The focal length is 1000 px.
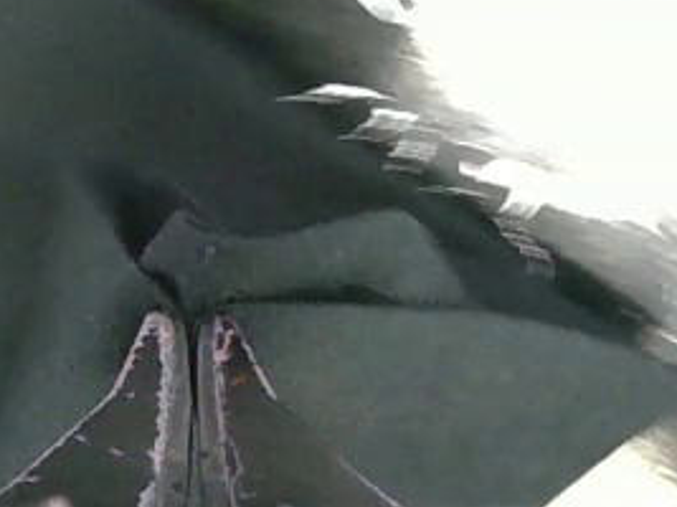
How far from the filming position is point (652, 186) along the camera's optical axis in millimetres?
258

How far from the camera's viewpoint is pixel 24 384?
0.929 ft

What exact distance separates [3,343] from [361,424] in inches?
4.24

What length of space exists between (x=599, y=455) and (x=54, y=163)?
167 millimetres

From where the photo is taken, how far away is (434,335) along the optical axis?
25.4 centimetres

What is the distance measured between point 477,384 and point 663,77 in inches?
3.45

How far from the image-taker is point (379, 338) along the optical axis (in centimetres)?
25.1

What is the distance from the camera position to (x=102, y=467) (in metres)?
0.090

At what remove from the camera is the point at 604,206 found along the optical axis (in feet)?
0.853

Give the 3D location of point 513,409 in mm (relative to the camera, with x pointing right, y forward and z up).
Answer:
(44, 268, -40)

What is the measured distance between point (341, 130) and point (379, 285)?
41 millimetres

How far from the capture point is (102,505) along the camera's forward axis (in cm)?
8.1

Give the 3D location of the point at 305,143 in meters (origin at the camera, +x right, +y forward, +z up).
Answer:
(-0.009, 0.259, 0.029)

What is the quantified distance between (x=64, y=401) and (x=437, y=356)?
0.347ft

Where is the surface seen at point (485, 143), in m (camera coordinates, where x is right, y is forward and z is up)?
(0.036, 0.256, 0.028)

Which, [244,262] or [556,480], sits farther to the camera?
[556,480]

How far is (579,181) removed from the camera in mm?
258

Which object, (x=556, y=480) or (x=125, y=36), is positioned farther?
(x=556, y=480)

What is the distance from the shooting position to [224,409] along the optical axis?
10.5cm
